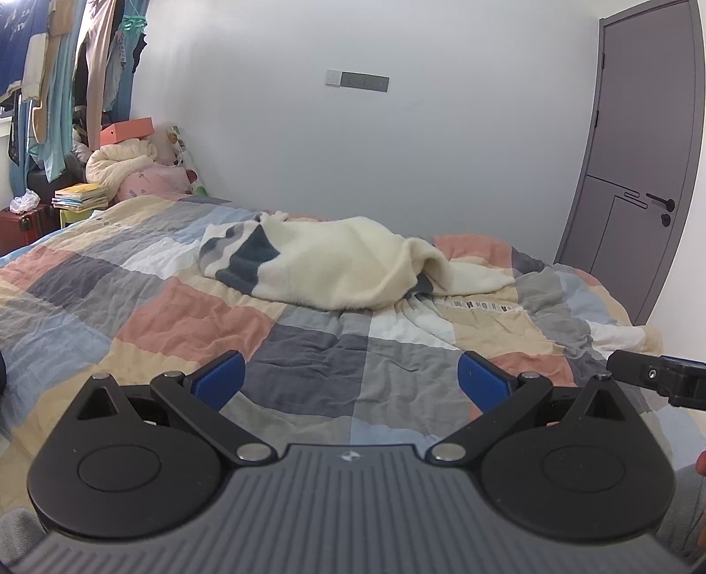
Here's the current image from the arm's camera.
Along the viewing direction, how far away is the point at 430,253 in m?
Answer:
0.610 m
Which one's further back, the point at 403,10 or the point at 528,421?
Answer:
the point at 403,10
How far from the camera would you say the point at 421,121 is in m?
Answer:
1.641 m
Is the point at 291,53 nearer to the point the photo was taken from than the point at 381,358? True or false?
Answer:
false
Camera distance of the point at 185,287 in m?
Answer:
0.522 m
